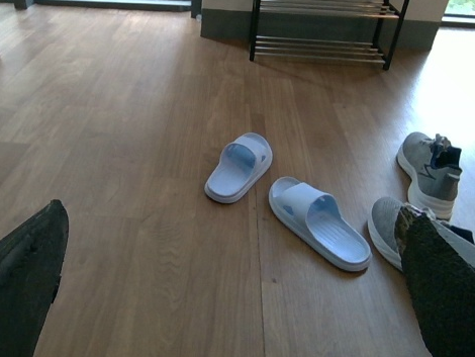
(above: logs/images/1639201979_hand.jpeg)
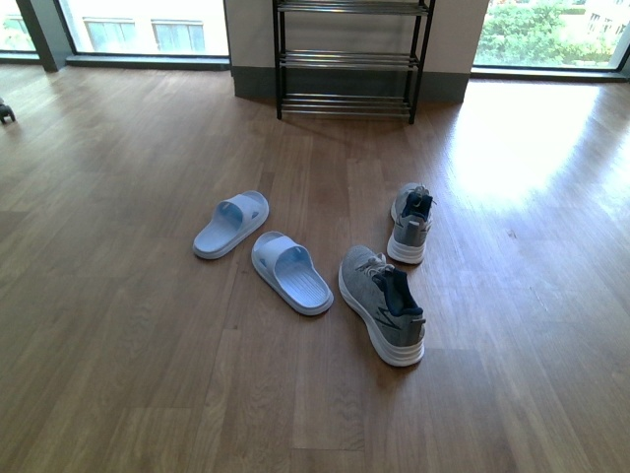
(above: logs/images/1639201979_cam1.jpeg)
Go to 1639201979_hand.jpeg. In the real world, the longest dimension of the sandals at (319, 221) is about 22.1 cm.
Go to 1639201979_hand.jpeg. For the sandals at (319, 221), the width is 9.1 cm.
